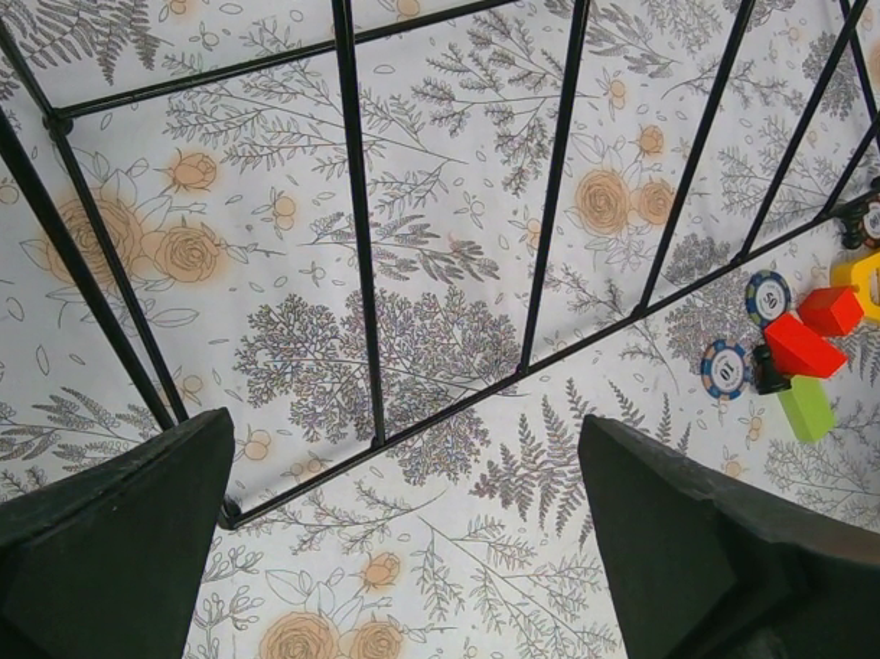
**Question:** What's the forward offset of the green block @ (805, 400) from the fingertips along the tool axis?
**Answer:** About 16.2 centimeters.

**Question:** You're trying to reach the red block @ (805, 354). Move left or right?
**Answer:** Right, as far as I can tell.

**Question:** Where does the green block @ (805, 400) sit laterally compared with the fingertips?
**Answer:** Roughly 26.7 centimeters right for the green block @ (805, 400).

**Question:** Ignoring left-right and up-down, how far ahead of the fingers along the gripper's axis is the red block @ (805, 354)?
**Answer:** That'd be 17.8 centimeters.

